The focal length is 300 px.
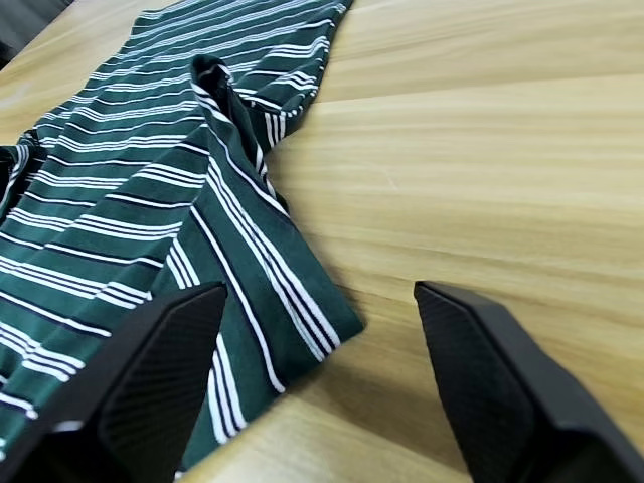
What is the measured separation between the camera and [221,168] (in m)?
0.163

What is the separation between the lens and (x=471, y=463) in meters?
0.068

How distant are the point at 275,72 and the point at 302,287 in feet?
0.515

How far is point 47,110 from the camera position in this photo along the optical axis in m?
0.372

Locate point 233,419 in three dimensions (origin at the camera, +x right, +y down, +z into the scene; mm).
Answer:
(-32, 58, 112)

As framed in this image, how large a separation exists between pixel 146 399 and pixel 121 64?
41.2 centimetres

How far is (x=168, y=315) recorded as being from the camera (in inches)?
2.73

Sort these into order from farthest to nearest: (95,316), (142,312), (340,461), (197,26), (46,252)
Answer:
1. (197,26)
2. (46,252)
3. (95,316)
4. (340,461)
5. (142,312)

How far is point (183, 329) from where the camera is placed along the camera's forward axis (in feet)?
0.242

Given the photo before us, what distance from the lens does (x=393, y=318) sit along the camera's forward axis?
10.9 centimetres

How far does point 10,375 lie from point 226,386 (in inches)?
5.43

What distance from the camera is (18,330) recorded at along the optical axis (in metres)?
0.175

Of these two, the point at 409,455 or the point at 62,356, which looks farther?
the point at 62,356

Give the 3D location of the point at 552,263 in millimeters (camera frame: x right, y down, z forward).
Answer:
(72, 1, 96)

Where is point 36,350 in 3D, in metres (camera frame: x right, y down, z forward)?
(-0.145, 0.046, 0.154)

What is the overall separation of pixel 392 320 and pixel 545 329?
0.045 meters

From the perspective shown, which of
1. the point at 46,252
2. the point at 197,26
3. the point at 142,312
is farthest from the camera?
the point at 197,26

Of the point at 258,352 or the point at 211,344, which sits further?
the point at 258,352

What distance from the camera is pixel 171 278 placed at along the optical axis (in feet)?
0.478

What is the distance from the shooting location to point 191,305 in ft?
0.256

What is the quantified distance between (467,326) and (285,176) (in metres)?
0.117

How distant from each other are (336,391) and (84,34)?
0.695 meters

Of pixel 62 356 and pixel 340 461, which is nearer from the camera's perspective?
pixel 340 461
